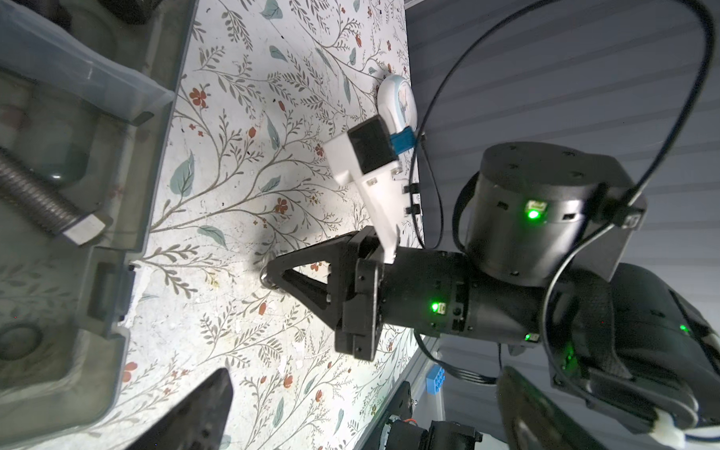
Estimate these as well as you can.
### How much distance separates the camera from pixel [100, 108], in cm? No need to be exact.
16 cm, roughly.

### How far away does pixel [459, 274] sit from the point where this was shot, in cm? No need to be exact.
Roughly 18 cm from the viewpoint.

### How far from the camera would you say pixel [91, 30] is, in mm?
Its depth is about 158 mm.

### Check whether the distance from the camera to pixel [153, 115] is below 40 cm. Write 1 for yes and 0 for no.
1

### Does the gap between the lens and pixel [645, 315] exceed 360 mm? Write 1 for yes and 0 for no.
0

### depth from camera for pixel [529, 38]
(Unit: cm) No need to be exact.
Pixel [529, 38] sits about 51 cm away.

